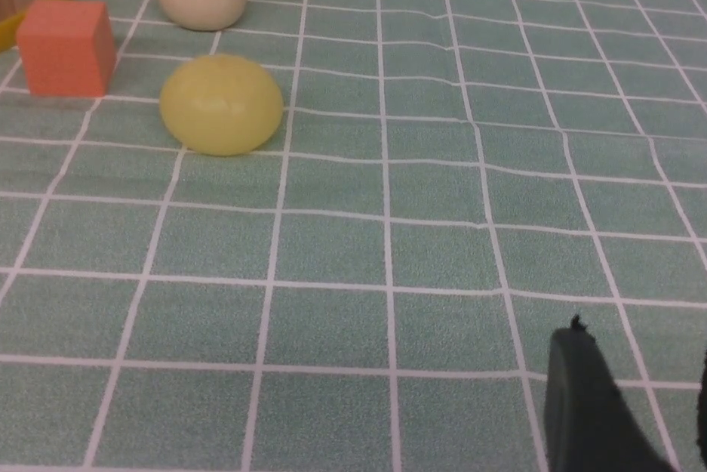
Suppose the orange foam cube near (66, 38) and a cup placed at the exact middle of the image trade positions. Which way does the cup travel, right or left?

Left

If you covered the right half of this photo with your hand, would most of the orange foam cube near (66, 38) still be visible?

Yes

